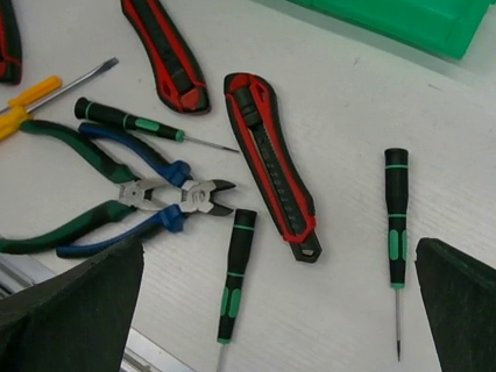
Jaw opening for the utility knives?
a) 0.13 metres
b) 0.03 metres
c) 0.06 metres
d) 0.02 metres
b)
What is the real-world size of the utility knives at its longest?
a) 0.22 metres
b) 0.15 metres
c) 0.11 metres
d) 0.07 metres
b)
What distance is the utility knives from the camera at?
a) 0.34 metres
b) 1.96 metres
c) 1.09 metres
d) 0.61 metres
a)
